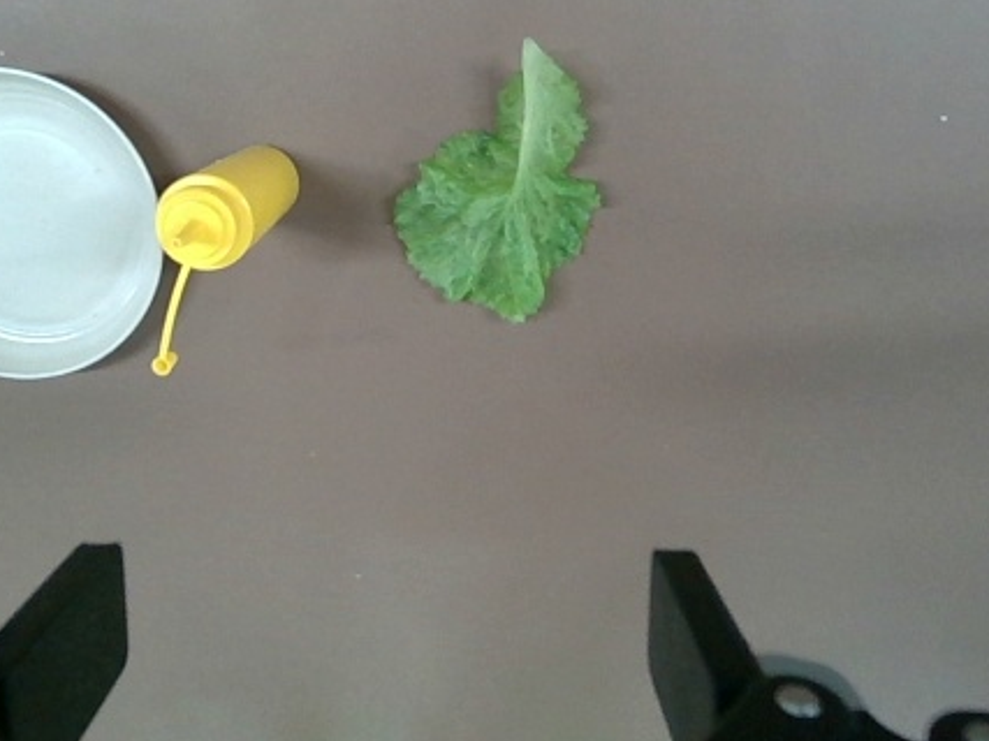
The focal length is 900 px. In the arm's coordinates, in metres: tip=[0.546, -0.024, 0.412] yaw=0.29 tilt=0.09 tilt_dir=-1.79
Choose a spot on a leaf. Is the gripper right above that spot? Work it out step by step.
Leaf: at (492, 216)
Going straight down, the gripper lands at: (458, 218)
Gap right in the picture ≈ 0.020 m
Gap up in the picture ≈ 0.001 m
Picture right, in the arm's axes = (cos(yaw), sin(yaw)) = (cos(0.29), sin(0.29)) = (0.958, 0.286)
Picture up, in the arm's axes = (-sin(yaw), cos(yaw)) = (-0.286, 0.958)
Move = gap right · picture right + gap up · picture up = 0.020 · (0.958, 0.286) + 0.001 · (-0.286, 0.958) = (0.019, 0.007) m
Goal = tip + move = (0.546, -0.024) + (0.019, 0.007) = (0.565, -0.017) m
Distance to move = √(0.019² + 0.007²) = 0.02025 m
Lined up (within 0.02 m)? 0.02025 ≥ 0.02, so no
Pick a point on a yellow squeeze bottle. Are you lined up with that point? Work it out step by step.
Yellow squeeze bottle: at (221, 207)
Going straight down, the gripper lands at: (458, 218)
Gap right in the picture ≈ -0.107 m
Gap up in the picture ≈ 0.028 m
Picture right, in the arm's axes = (cos(yaw), sin(yaw)) = (cos(0.29), sin(0.29)) = (0.958, 0.286)
Picture up, in the arm's axes = (-sin(yaw), cos(yaw)) = (-0.286, 0.958)
Move = gap right · picture right + gap up · picture up = -0.107 · (0.958, 0.286) + 0.028 · (-0.286, 0.958) = (-0.111, -0.004) m
Goal = tip + move = (0.546, -0.024) + (-0.111, -0.004) = (0.435, -0.028) m
Distance to move = √((-0.111)² + (-0.004)²) = 0.111 m
Lined up (within 0.02 m)? 0.111 ≥ 0.02, so no
